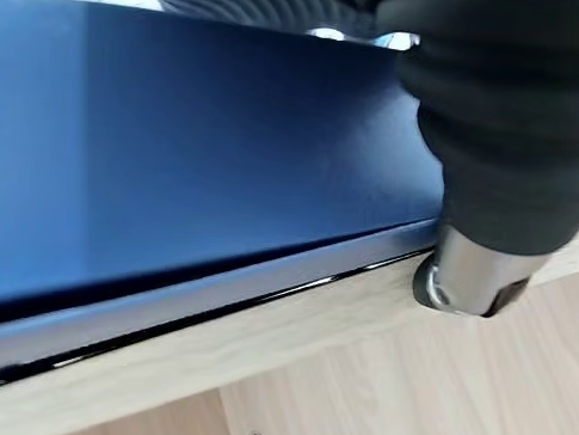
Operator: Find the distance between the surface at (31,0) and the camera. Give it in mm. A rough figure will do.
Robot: Around 96 millimetres.
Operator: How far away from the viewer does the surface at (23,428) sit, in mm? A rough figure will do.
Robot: Close to 121 millimetres.
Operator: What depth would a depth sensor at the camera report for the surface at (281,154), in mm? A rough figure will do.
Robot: It's about 100 millimetres away.
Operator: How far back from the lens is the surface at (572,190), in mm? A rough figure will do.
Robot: I'd estimate 63 millimetres.
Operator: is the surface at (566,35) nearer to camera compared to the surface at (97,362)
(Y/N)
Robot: Y
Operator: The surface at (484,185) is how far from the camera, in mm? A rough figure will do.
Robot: I'd estimate 71 millimetres.
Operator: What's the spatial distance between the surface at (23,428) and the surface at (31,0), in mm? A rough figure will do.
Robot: ~120 millimetres
